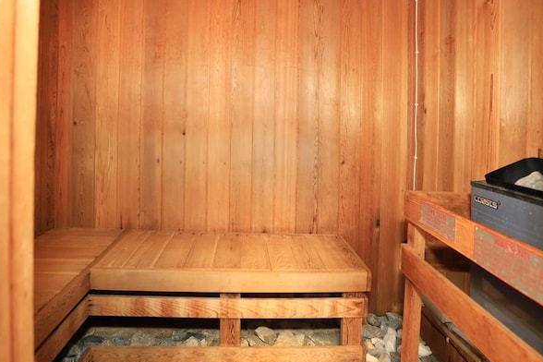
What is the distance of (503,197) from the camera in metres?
1.02

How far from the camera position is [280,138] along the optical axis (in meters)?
2.24

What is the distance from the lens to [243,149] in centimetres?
224

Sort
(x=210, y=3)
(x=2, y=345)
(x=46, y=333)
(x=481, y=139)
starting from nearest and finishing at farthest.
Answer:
1. (x=2, y=345)
2. (x=46, y=333)
3. (x=481, y=139)
4. (x=210, y=3)

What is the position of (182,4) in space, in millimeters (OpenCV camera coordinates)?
(-519, -1030, 2190)

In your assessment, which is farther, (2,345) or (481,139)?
(481,139)

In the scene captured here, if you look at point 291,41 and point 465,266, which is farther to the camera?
point 291,41

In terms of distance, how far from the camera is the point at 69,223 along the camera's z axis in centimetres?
225

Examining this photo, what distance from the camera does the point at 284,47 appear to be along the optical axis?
2.22 metres

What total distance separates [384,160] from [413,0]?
37.0 inches

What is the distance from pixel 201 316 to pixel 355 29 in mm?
1792

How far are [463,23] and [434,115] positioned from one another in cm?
47

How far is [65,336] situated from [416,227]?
1377 millimetres

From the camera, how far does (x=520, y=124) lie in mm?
1449

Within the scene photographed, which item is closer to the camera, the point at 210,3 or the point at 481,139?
the point at 481,139

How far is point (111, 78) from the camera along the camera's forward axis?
221cm

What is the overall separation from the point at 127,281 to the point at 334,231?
1204 millimetres

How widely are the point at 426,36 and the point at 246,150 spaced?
1196 millimetres

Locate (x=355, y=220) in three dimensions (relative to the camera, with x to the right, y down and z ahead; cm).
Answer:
(51, 24, 229)

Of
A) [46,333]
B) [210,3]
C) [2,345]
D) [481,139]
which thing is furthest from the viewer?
[210,3]

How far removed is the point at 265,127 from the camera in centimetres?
224

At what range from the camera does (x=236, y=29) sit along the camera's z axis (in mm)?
2207

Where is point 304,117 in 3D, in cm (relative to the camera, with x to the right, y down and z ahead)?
(20, -38, 224)
